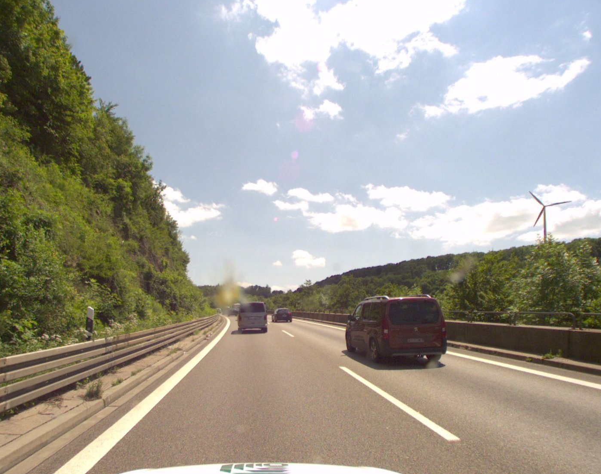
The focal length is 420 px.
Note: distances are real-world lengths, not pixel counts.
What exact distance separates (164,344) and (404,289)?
110 ft

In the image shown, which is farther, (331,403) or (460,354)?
(460,354)

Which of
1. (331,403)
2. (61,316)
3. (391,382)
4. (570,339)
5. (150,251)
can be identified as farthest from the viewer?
(150,251)

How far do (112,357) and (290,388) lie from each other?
4.03 meters

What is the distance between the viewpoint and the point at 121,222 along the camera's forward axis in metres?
35.8

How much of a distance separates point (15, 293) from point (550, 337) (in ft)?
43.9

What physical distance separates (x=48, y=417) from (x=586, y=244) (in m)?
22.7

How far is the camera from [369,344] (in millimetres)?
11990

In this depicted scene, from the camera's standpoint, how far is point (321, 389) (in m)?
7.51

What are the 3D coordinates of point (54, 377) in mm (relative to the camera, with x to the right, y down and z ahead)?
(-3805, 2100, 5790)

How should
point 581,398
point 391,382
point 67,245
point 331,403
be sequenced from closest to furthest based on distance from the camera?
point 331,403
point 581,398
point 391,382
point 67,245

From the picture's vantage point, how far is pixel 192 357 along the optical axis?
12.5m

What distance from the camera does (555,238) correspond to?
2188 cm

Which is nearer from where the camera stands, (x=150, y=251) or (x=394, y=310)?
(x=394, y=310)

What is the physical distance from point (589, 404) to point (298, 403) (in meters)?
4.34

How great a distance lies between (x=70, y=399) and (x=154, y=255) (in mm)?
34716

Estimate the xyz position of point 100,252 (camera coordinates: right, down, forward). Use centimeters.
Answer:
(-897, 64, 1784)

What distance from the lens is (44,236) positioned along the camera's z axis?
10967 millimetres

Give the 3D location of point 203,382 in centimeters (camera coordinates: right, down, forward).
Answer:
(-201, 296, 812)

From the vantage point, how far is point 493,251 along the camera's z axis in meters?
28.6

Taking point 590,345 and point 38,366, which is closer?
point 38,366

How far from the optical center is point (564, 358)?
10555 mm

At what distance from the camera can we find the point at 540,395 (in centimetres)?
715
